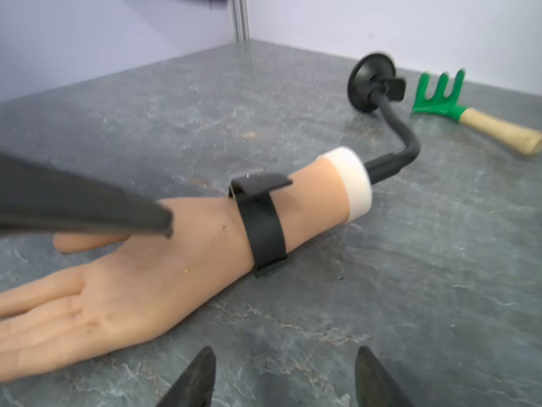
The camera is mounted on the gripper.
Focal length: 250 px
the strap at (256, 210) from gripper fingertips - 8cm
